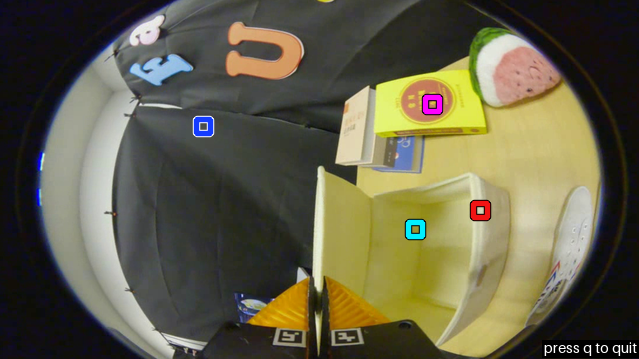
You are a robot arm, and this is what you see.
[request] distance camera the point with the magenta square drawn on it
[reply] 32.5 cm
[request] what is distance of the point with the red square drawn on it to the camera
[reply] 14.2 cm
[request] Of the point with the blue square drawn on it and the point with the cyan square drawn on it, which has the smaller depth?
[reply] the point with the cyan square drawn on it
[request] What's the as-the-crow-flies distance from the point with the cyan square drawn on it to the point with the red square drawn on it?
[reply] 20.7 cm
